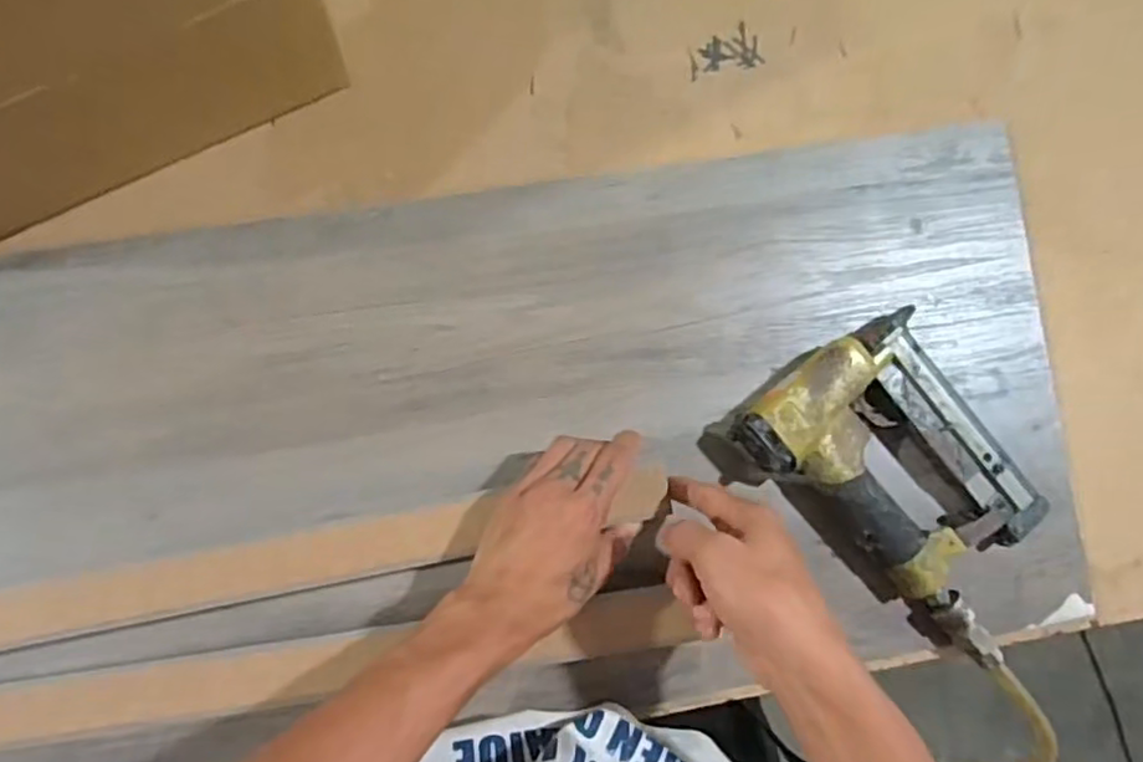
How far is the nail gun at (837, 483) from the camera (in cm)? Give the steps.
Edge pixels: (762, 384), (972, 635)
Physical size ≈ 22.7 cm
Size in the image = √((972 - 762)² + (635 - 384)²) = 327 px
Focal length ≈ 750 px
Distance from the camera = focal length × physical size / size in the image = 750 × 22.7 / 327 = 52.1 cm
